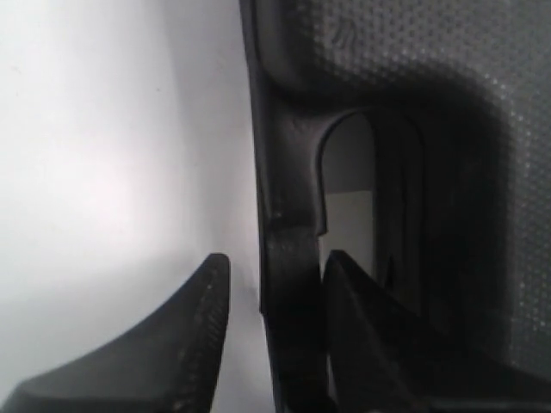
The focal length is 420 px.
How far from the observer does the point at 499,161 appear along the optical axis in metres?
0.09

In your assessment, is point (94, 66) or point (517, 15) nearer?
point (517, 15)

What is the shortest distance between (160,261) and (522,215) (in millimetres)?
102

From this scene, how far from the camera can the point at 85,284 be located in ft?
0.44

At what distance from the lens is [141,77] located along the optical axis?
0.13m

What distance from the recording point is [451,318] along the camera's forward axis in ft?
0.34

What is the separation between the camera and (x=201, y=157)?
5.26 inches

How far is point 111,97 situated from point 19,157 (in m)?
0.03

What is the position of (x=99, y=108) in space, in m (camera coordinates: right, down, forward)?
(-0.051, -0.023, 0.126)

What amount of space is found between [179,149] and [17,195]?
0.05 metres

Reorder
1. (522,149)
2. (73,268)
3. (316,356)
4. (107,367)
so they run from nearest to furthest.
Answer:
(107,367) < (522,149) < (316,356) < (73,268)

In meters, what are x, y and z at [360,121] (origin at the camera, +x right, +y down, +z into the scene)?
(0.028, -0.022, 0.139)

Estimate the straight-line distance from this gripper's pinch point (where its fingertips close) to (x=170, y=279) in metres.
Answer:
0.04

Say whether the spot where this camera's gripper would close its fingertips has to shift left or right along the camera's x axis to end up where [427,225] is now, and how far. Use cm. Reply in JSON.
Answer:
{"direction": "right", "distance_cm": 3.6}

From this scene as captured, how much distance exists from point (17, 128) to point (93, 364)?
8.7 centimetres

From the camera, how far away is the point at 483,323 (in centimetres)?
9.7

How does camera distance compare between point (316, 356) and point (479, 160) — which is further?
point (316, 356)

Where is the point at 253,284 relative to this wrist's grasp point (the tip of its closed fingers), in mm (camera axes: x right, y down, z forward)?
(-9, 1, 25)

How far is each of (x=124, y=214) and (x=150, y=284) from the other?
0.080ft

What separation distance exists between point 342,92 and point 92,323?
0.357 feet

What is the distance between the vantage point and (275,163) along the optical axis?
0.10 metres

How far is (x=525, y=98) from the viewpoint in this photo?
84 millimetres

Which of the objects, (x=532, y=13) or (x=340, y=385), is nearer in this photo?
(x=532, y=13)

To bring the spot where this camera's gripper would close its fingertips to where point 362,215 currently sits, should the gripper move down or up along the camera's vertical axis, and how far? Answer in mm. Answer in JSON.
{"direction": "up", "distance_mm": 22}

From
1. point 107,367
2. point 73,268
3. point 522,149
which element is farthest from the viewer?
point 73,268

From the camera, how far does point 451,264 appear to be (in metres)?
0.10

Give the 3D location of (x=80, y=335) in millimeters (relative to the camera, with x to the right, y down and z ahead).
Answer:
(-62, 48, 137)
